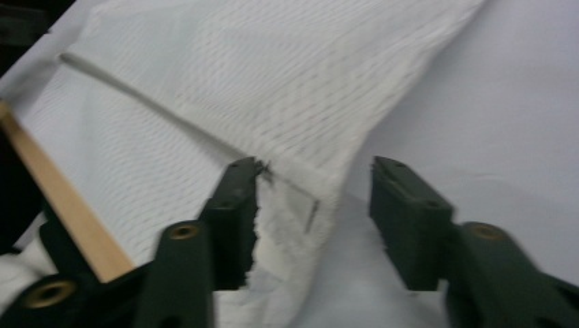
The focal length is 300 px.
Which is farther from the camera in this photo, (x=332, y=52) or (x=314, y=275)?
(x=332, y=52)

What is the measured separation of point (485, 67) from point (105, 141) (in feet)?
0.810

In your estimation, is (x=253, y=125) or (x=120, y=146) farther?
(x=120, y=146)

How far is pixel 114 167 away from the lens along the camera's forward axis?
0.207 meters

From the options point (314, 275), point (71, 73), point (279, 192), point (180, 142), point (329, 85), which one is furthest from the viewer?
point (71, 73)

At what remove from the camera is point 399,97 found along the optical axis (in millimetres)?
128

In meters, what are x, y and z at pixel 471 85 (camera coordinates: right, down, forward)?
(0.081, -0.035, 0.131)

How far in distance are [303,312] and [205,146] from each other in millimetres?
118

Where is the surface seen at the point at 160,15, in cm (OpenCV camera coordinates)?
(-11.3, -13.1, 26.0)

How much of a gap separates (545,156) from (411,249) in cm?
7.9

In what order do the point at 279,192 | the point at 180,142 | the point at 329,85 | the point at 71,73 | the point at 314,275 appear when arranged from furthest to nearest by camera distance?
the point at 71,73
the point at 180,142
the point at 329,85
the point at 279,192
the point at 314,275

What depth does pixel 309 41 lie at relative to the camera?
0.177 meters

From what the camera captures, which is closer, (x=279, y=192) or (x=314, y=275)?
(x=314, y=275)

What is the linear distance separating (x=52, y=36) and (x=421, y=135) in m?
0.432

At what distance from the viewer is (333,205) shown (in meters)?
0.113

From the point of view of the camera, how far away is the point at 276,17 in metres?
0.197

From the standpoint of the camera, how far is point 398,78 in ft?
0.421

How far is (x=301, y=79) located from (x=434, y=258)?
0.405 feet

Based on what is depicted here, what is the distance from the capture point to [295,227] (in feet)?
0.381

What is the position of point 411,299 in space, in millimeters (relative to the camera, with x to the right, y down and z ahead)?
(44, 49, 107)

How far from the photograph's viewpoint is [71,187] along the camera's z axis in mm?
222

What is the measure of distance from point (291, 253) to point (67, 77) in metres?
0.315

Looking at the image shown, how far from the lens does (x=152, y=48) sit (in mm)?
244
